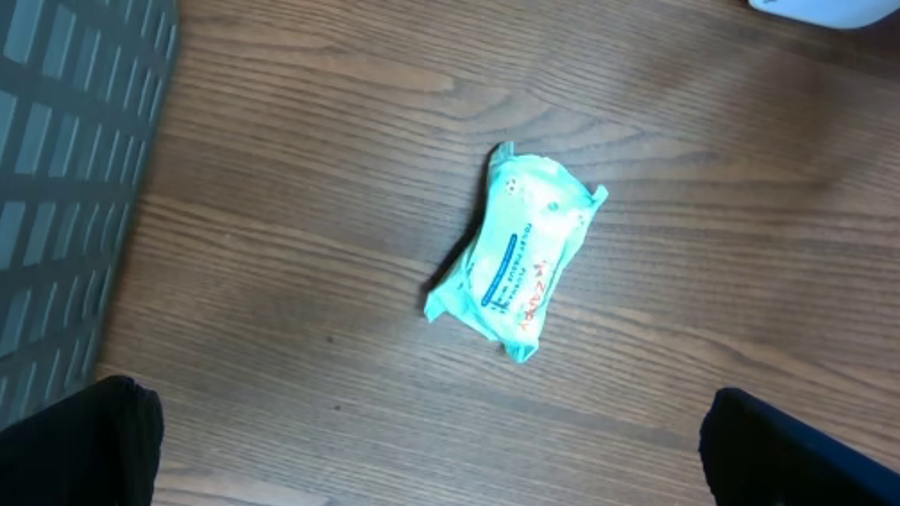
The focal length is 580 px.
How far back from the lens is the teal packet?
A) 345.6 centimeters B) 161.6 centimeters C) 75.6 centimeters D) 35.3 centimeters
D) 35.3 centimeters
Is the teal packet leftwards compared to the claw?
A) Yes B) No
B) No
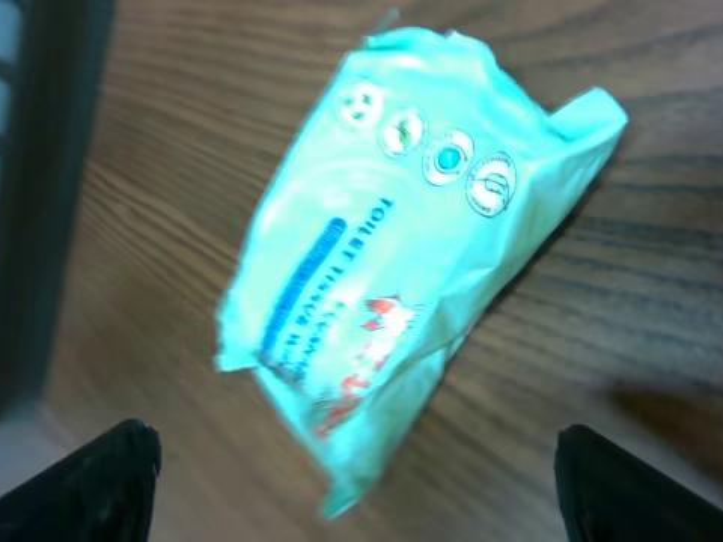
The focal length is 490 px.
How far back from the lens is the teal packet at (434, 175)?
A) 11.3 centimeters B) 21.5 centimeters C) 6.0 centimeters
A) 11.3 centimeters
Is the teal packet leftwards compared to the claw?
A) No B) Yes
A) No
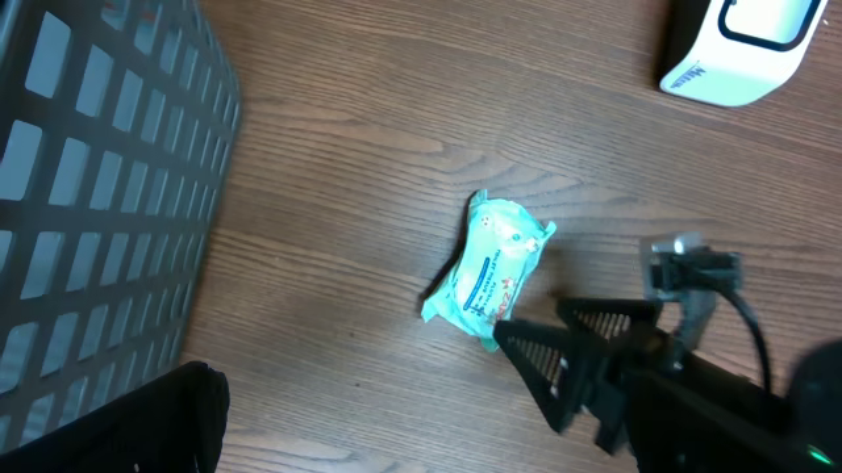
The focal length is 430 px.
How far back from the lens is the teal packet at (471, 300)?
A) 55.3 centimeters B) 35.3 centimeters
B) 35.3 centimeters
Is the teal packet leftwards compared to the claw?
A) Yes B) No
B) No
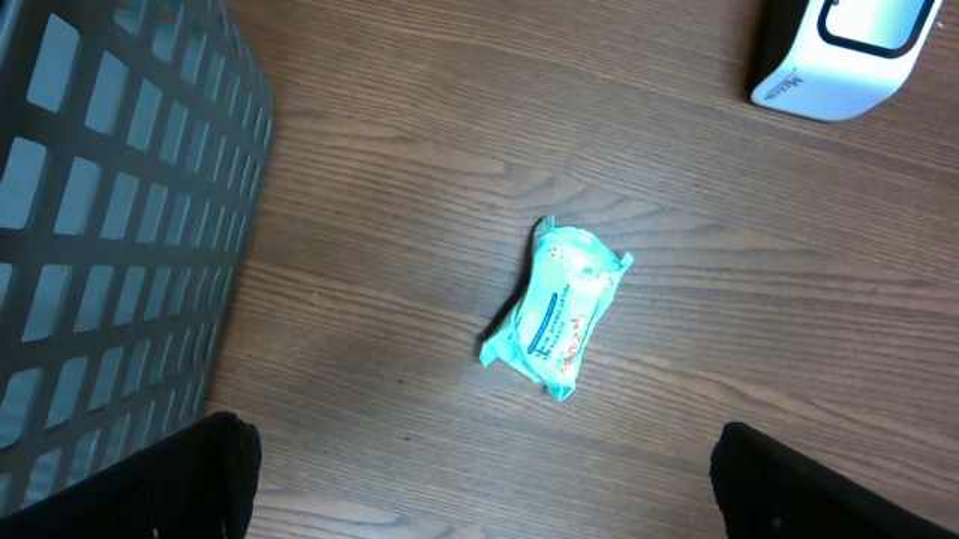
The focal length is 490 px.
How far back from the lens is the teal packet?
A) 35.3 centimeters B) 16.5 centimeters
A) 35.3 centimeters
Is the teal packet leftwards compared to the claw?
A) Yes B) No
B) No
